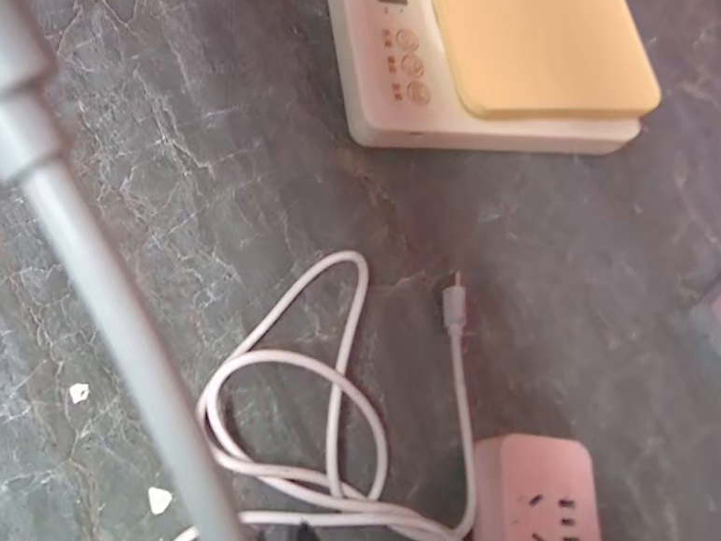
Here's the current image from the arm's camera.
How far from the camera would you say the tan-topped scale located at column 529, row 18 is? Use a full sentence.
Along the camera's viewing axis, the tan-topped scale located at column 529, row 18 is 34.7cm out.

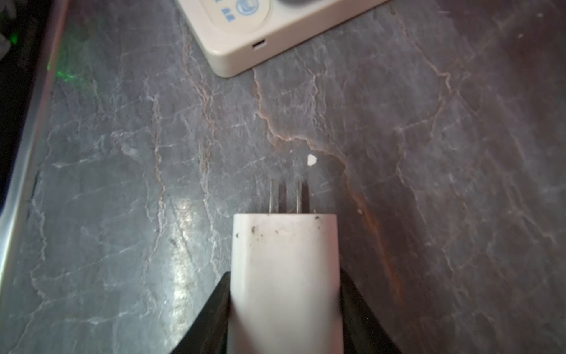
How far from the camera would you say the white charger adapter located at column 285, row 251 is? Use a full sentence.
Along the camera's viewing axis, the white charger adapter located at column 285, row 251 is 7.8cm out.

